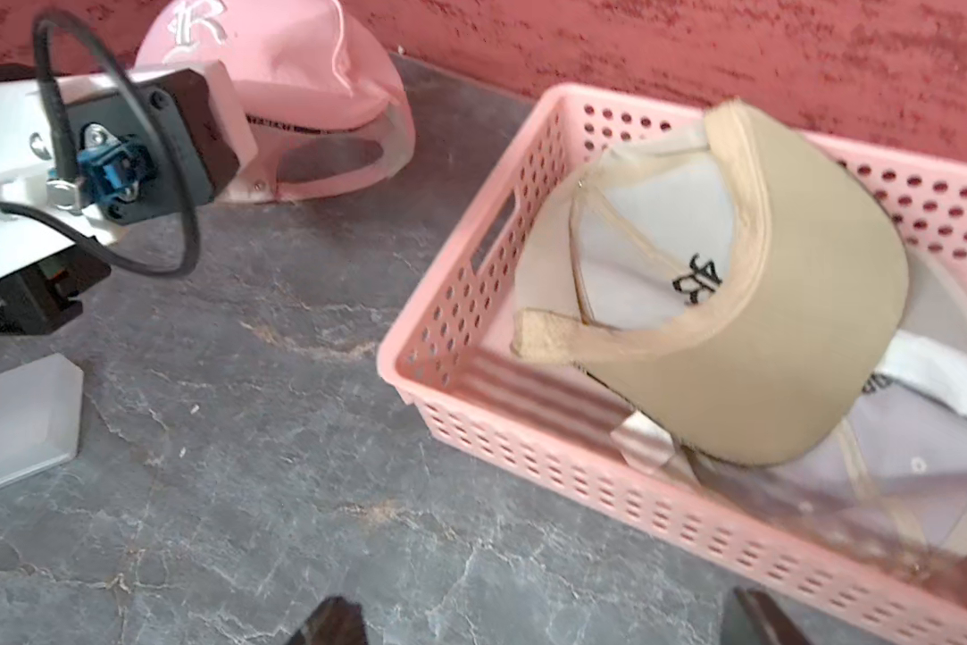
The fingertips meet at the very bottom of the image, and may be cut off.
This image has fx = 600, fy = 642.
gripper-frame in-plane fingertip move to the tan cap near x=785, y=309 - 14.6 cm right; 8.3 cm down.
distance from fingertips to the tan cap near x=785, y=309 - 30.3 cm.
